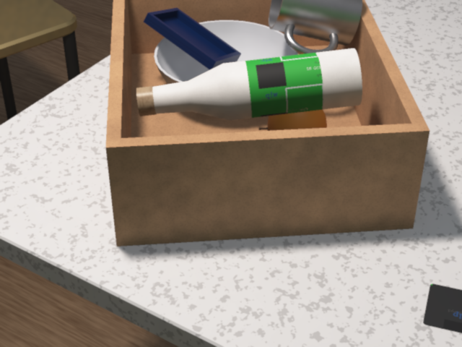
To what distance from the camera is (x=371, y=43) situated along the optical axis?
92.6 centimetres

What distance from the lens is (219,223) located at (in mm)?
824

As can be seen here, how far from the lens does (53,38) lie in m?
1.769

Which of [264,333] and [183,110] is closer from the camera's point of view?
[264,333]

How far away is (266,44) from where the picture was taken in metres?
1.082

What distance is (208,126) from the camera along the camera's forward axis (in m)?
0.995

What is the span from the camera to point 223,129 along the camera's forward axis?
0.990 metres

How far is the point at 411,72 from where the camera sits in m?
1.103

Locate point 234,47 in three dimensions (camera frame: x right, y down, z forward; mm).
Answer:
(4, -165, 1097)

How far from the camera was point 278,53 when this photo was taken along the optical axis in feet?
3.500

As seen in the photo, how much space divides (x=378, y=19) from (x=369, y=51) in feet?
1.014

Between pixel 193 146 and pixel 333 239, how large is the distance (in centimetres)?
18.0

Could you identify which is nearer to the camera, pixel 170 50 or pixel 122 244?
pixel 122 244

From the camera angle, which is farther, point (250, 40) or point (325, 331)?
point (250, 40)

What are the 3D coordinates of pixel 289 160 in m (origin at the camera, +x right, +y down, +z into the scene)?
(0.055, -0.012, 0.786)

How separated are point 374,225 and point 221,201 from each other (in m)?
0.160

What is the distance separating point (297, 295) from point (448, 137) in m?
0.322
